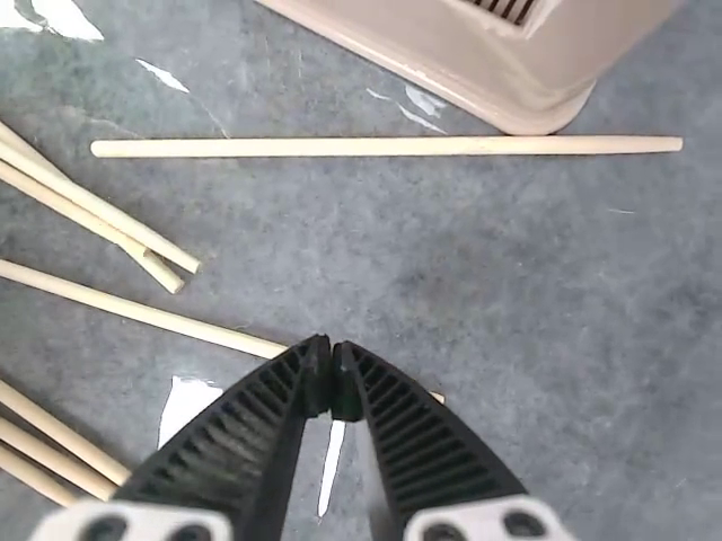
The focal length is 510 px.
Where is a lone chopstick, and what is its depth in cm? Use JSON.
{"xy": [384, 145], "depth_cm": 17.2}
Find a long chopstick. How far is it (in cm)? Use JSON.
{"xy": [137, 308], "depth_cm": 18.3}
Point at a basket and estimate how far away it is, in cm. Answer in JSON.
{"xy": [508, 58], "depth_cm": 13.1}
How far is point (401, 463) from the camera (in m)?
0.09
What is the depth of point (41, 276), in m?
0.19
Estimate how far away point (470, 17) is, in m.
0.12
